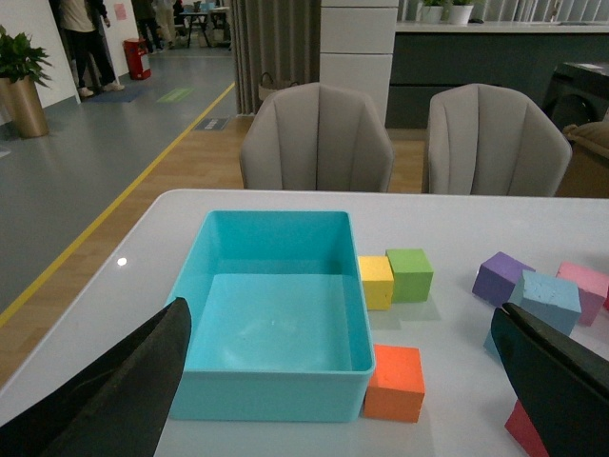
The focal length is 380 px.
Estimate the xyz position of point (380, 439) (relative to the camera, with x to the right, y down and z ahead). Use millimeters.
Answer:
(84, 226, 416)

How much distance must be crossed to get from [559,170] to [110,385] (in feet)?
4.00

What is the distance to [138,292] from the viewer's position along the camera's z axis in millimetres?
636

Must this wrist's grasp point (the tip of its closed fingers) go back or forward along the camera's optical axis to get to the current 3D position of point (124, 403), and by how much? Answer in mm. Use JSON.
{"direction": "back", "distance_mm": 31}

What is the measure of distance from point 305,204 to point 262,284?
14.04 inches

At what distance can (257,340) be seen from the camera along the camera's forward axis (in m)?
0.54

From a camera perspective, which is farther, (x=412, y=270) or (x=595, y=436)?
(x=412, y=270)

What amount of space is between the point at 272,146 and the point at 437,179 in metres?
0.45

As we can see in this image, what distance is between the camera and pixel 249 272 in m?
0.67

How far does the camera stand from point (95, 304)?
24.07 inches

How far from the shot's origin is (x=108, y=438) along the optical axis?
0.218 ft

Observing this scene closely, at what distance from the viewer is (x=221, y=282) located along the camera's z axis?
650 mm

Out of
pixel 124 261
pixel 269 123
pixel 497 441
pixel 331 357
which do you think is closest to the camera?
pixel 497 441

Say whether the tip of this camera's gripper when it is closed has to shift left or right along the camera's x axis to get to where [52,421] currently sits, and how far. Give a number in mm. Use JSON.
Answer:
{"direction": "left", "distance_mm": 49}

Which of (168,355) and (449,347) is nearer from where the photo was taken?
(168,355)

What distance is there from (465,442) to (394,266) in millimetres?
246

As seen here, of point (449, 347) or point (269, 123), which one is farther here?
point (269, 123)

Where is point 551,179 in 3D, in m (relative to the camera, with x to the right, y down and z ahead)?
(0.682, -0.150, 1.038)

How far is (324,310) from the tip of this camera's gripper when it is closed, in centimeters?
49.7

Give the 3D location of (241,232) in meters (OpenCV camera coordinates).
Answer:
(-0.108, -0.002, 0.657)

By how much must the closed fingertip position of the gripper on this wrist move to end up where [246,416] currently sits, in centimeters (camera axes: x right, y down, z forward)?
(-7.3, 18.4, 32.3)

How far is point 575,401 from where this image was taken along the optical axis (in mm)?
74

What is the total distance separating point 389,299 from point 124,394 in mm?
535

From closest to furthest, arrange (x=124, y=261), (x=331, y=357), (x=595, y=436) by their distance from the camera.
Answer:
1. (x=595, y=436)
2. (x=331, y=357)
3. (x=124, y=261)

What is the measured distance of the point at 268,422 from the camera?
0.43 m

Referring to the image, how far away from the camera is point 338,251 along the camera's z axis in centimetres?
67.1

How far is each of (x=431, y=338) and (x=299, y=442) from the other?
0.783 ft
